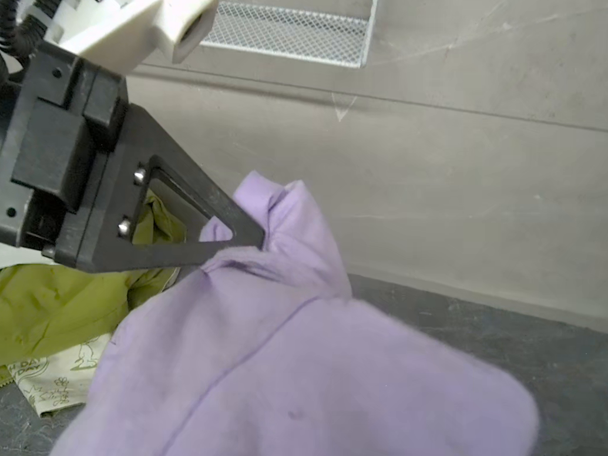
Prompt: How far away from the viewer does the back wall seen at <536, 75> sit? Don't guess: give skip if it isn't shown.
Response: 452 millimetres

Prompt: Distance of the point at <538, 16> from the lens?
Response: 425 millimetres

